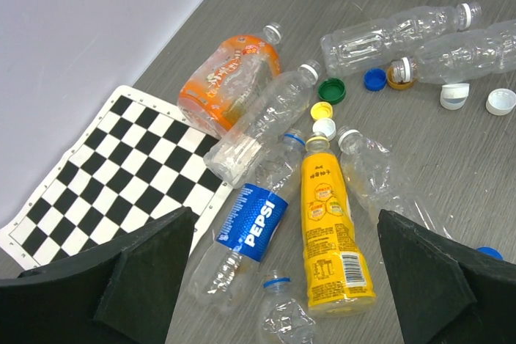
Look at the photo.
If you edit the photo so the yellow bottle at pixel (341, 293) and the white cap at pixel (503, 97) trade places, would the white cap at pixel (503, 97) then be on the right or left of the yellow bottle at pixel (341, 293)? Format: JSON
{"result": "left"}
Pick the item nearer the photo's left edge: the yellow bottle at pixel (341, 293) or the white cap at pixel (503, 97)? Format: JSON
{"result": "the yellow bottle"}
